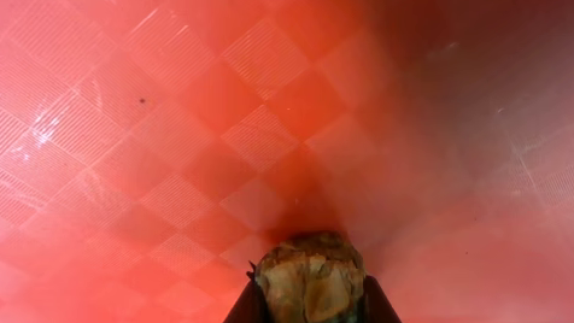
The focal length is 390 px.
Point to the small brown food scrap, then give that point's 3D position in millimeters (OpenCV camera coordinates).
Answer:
(311,285), at (5, 26, 82)

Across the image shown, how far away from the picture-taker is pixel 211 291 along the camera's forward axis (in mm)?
110

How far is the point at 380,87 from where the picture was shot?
0.257ft

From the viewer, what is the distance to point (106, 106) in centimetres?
7.9

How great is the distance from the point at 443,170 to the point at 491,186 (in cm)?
1.6

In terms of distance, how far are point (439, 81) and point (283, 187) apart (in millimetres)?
41

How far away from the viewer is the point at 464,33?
0.073m

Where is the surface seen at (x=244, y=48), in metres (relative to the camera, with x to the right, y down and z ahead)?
(-0.008, -0.021, 0.073)

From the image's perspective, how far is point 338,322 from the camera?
8.3 cm

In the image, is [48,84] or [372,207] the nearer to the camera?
[48,84]

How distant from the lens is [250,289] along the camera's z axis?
0.084 metres

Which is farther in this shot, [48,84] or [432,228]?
[432,228]

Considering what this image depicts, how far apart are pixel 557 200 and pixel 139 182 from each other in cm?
10.7

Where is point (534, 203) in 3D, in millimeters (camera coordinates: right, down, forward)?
(67, 11, 100)

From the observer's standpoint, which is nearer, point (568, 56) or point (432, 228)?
point (568, 56)

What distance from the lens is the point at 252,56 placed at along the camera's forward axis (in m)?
0.073

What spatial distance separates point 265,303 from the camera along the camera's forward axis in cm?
8.4

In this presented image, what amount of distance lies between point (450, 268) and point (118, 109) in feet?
0.318
